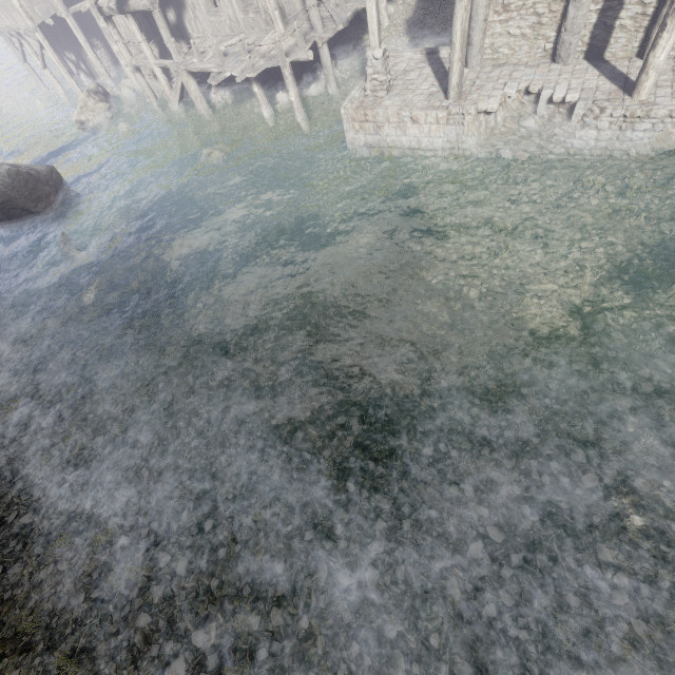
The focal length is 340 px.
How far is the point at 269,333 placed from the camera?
9125 millimetres

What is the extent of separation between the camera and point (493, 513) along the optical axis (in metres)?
5.67

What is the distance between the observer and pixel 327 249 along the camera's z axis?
10.5 metres

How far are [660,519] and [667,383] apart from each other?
2444 mm

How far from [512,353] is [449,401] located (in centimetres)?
173

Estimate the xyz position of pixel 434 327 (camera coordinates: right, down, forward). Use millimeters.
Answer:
(2292, -238, 8016)

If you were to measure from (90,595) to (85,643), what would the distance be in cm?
70

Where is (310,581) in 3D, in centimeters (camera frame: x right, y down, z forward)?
(-45, 406, 562)

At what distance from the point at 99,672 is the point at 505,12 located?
17.9 meters

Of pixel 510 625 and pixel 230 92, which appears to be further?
pixel 230 92

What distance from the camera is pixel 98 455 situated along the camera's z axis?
7891 millimetres

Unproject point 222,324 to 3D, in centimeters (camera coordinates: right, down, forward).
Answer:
(-333, -38, 973)

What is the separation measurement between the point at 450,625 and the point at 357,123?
13574mm

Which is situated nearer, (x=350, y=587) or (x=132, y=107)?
(x=350, y=587)

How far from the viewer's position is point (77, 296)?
1212 cm

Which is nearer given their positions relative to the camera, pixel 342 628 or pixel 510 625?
pixel 510 625

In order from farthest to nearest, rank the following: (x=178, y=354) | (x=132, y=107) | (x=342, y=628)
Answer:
(x=132, y=107)
(x=178, y=354)
(x=342, y=628)

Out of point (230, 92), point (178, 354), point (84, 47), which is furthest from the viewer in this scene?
point (84, 47)

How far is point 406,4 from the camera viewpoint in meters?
16.3

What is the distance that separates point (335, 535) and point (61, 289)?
1335 centimetres

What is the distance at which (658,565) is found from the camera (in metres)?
4.88

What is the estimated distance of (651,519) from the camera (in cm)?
519

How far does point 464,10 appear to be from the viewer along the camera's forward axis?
869cm
